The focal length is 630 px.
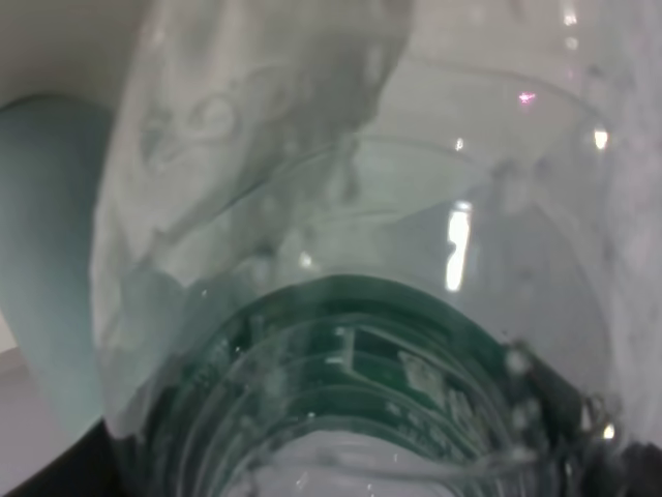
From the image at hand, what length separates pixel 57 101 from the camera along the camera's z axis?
22.2 cm

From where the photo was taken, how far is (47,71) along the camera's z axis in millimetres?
218

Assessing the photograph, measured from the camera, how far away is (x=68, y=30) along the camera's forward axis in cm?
21.2

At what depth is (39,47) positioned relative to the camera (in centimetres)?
21.0

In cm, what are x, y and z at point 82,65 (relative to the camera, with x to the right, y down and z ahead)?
(-8.8, -6.4, 22.3)

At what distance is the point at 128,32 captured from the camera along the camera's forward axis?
8.81 inches

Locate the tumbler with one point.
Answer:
(48, 269)

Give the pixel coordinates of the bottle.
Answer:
[352,312]

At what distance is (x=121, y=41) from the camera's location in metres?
0.225

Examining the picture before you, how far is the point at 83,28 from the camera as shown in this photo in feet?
0.703

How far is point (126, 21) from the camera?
0.725 feet
